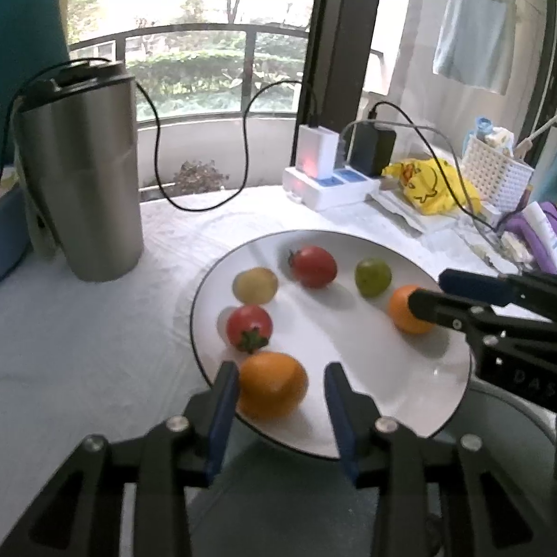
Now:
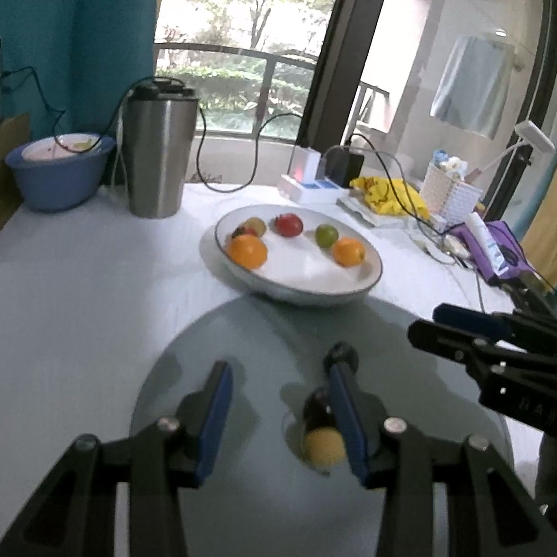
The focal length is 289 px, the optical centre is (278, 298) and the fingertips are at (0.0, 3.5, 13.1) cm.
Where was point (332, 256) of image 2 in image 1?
[387, 315]
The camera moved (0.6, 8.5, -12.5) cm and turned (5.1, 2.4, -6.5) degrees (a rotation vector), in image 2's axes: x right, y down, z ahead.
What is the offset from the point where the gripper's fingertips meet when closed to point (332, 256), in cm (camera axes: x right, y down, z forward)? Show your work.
In image 1: (387, 315)
Lens distortion: small
Corrected for the turn = (387, 315) rotated by (-5.1, -2.4, 6.5) degrees = (370, 352)
Parallax in y = 352 - 256 = 96 px
Pixels from centre = 352 - 298 = 54 px
Depth = (focal length * move down - pixels from centre * move ahead) / parallax = (289 * 8.5 - 54 * (-12.5)) / 96 = (2456.5 - (-675)) / 96 = 3131.5 / 96 = 32.6 cm
Right of the camera ~ 6.2 cm
Down from the camera ~ -4.9 cm
From the fingertips = (right, down, depth) - fingertips = (6.2, -4.9, 32.6) - (0.0, 3.5, 13.1) = (6.2, -8.4, 19.5) cm
If I closed now, would that point be between the fingertips? no
